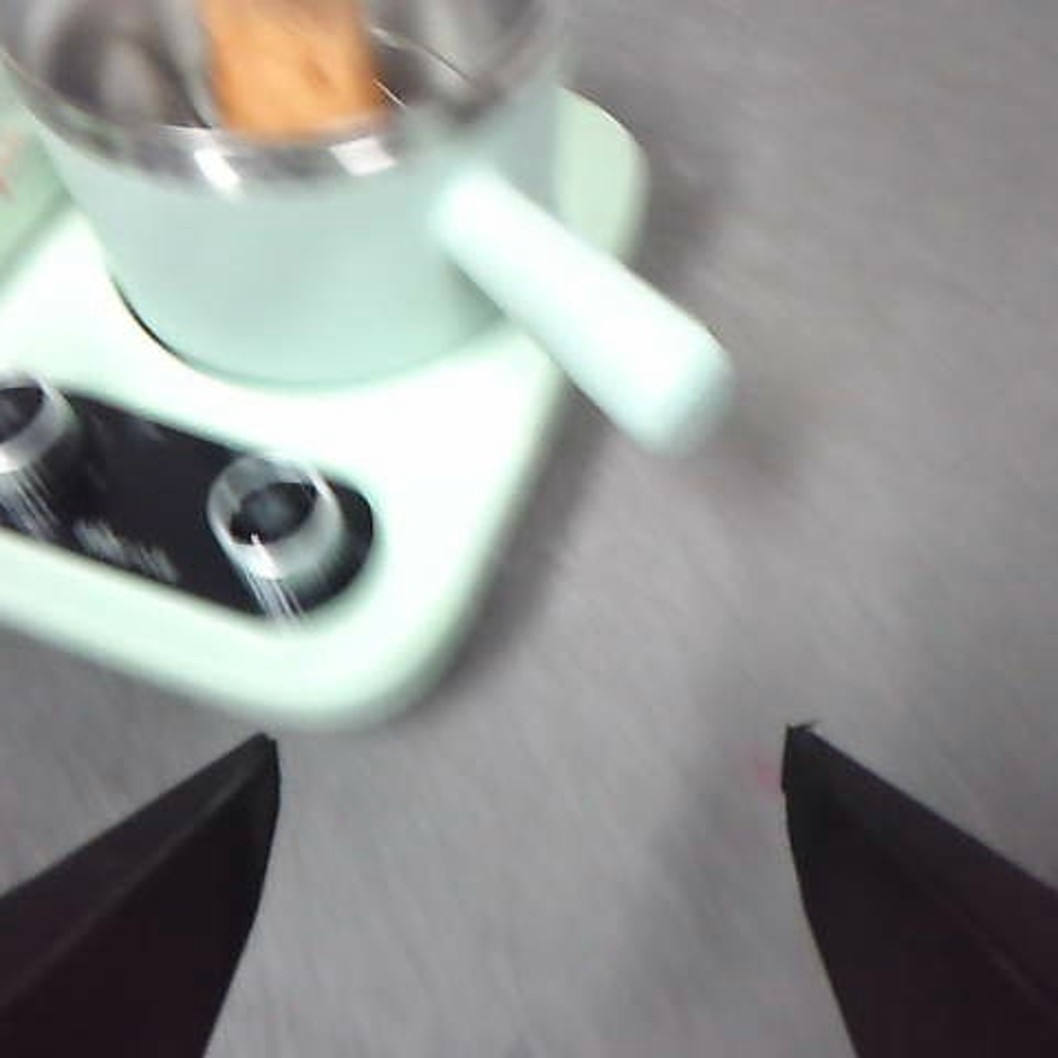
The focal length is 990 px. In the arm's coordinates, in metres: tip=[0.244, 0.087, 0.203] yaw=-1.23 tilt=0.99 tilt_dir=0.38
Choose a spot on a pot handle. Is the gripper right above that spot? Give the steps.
Pot handle: pixel (640, 358)
Going straight down, the gripper lands at: (567, 1022)
Error right in the picture ≈ 0.022 m
Error up in the picture ≈ 0.123 m
Picture right, in the arm's axes = (cos(yaw), sin(yaw)) = (cos(-1.23), sin(-1.23)) = (0.334, -0.942)
Picture up, in the arm's axes = (-sin(yaw), cos(yaw)) = (0.942, 0.334)
Move = error right * picture right + error up * picture up = 0.022 * (0.334, -0.942) + 0.123 * (0.942, 0.334) = (0.123, 0.020) m
Goal = tip + move = (0.244, 0.087) + (0.123, 0.020) = (0.367, 0.107) m
Length of the move = sqrt(0.123^2 + 0.020^2) = 0.125 m
Lined up (within 0.02 m)? 0.125 >= 0.02, so no
